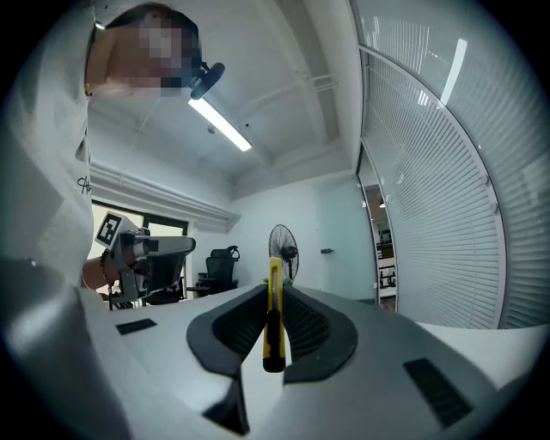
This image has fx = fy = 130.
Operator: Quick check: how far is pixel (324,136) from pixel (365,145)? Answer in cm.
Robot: 142
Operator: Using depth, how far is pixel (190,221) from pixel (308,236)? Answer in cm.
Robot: 252
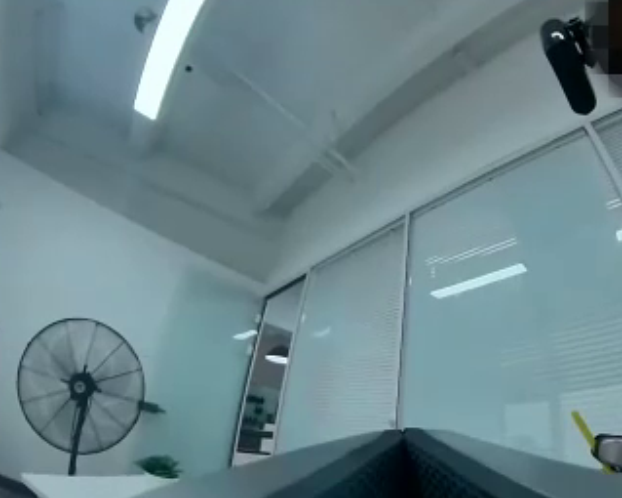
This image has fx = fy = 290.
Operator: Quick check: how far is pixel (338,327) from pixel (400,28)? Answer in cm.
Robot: 213
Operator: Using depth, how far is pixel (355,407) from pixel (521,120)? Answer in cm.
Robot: 182
